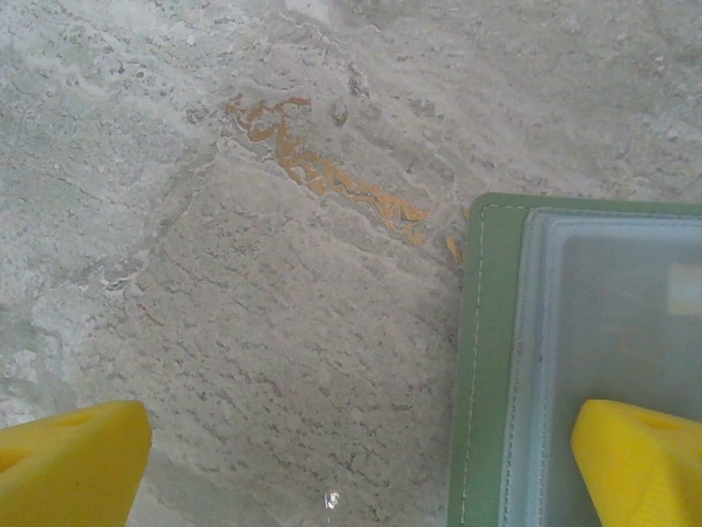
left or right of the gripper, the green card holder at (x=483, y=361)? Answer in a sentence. For alignment with the green card holder at (x=483, y=361), the direction of travel is right.
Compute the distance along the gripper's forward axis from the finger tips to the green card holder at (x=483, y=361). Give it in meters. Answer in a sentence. Counting only the direction the gripper points, the green card holder at (x=483, y=361) is ahead of the jaw tips by 0.015 m.
